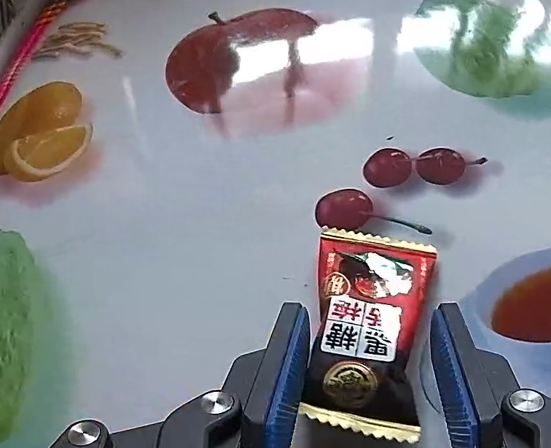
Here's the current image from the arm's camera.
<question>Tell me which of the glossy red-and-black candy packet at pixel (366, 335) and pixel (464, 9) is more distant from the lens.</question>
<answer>pixel (464, 9)</answer>
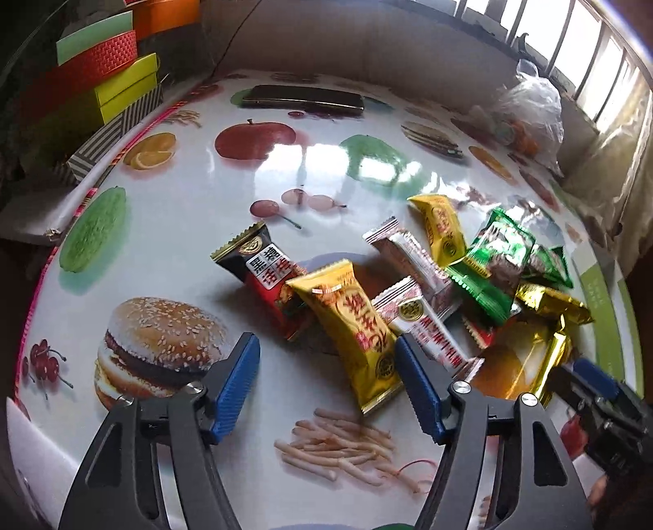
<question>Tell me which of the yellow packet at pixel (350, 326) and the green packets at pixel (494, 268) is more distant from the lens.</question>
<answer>green packets</answer>
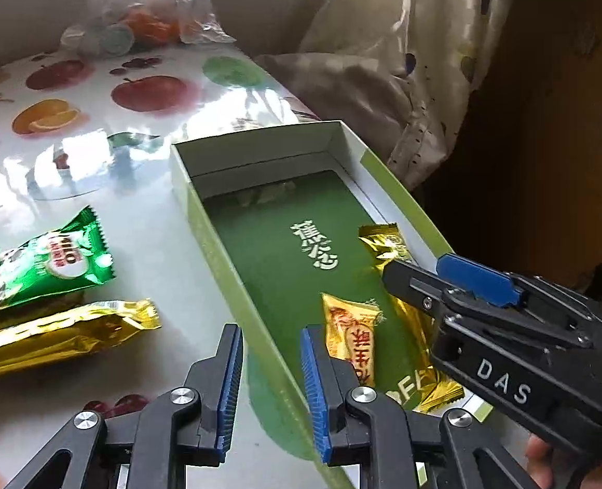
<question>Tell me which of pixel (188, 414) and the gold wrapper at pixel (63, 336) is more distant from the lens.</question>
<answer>gold wrapper at pixel (63, 336)</answer>
